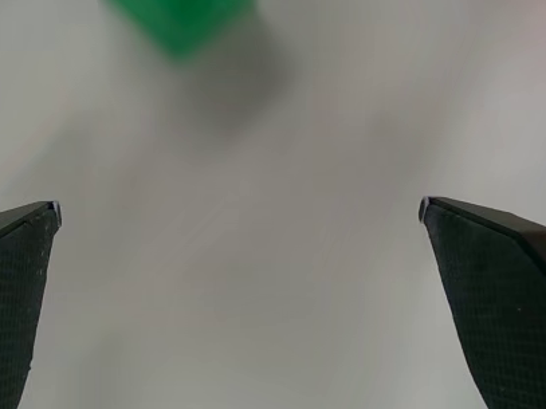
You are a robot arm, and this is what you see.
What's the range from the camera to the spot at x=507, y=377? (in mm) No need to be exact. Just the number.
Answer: 81
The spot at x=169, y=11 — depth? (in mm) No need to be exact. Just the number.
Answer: 135
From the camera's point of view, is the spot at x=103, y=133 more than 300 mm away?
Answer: no
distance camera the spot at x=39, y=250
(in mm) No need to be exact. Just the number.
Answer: 91
